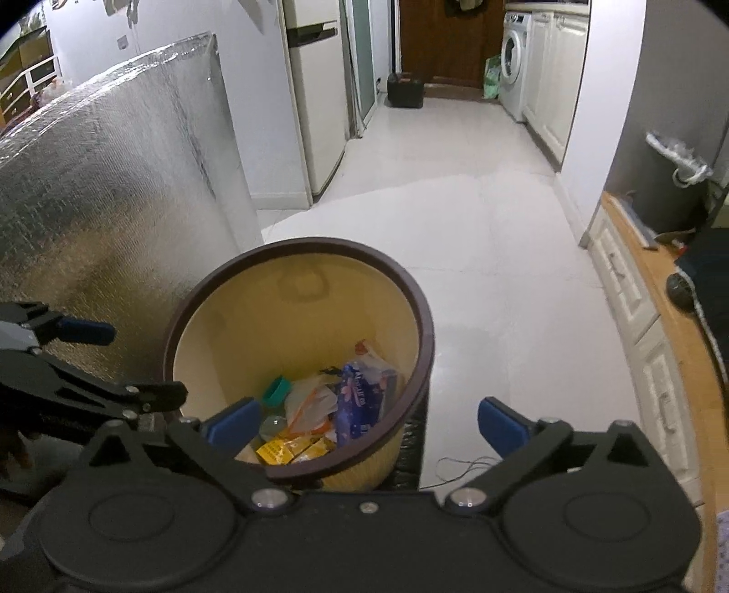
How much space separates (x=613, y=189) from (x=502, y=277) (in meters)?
0.53

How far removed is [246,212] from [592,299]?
1.03 m

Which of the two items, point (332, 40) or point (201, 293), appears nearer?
point (201, 293)

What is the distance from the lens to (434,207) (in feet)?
4.13

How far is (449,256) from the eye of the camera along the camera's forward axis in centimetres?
108.3

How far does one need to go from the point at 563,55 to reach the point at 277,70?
1.30 metres

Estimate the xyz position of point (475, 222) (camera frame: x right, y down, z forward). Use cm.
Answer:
(38.6, -35.0, 119.5)

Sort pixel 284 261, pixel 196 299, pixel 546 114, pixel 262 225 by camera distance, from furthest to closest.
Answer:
pixel 546 114 > pixel 262 225 > pixel 284 261 > pixel 196 299

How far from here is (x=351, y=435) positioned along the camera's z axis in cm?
35.1

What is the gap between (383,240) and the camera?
1.15 m

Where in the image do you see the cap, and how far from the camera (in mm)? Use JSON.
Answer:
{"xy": [277, 391], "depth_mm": 432}

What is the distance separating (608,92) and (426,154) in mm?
987

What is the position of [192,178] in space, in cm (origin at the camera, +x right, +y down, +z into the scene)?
(-25.4, -19.5, 40.1)

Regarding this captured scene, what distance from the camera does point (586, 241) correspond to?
3.517ft

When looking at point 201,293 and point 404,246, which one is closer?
point 201,293

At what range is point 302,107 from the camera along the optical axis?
3.277ft

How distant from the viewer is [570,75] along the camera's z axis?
1.04 m

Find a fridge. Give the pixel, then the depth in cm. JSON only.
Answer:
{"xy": [315, 105], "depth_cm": 106.9}

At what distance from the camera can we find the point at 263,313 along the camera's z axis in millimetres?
394
